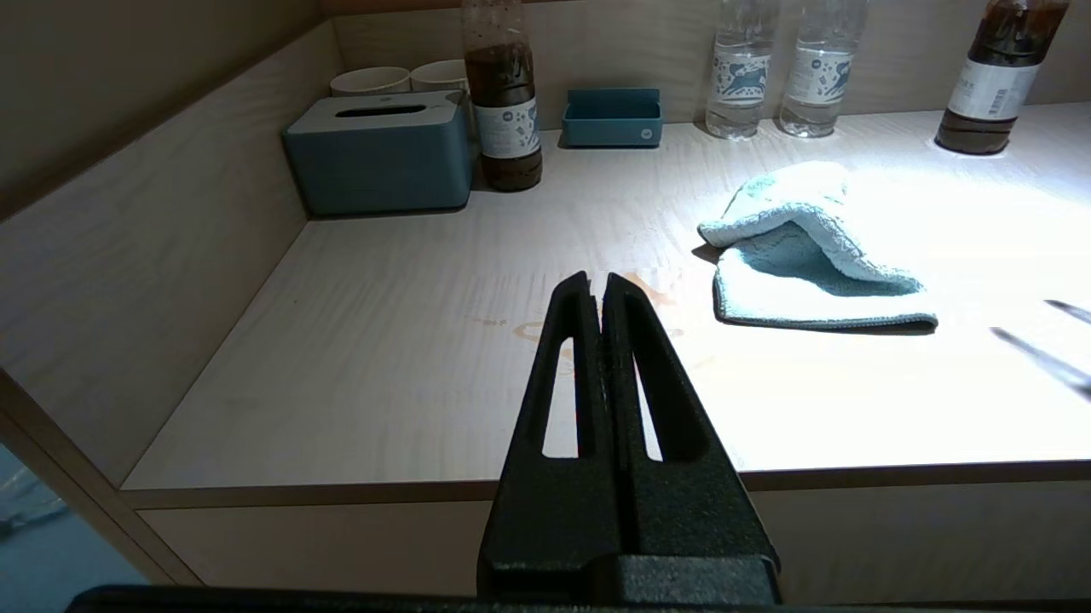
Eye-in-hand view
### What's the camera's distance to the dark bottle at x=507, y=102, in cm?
52.5

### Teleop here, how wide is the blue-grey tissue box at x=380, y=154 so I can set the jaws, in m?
0.171

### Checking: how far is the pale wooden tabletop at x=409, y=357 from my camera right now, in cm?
39.9

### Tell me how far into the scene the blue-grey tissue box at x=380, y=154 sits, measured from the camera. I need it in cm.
51.8

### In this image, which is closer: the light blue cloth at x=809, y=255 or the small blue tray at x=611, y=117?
light blue cloth

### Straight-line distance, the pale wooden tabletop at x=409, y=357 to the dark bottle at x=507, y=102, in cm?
27.0

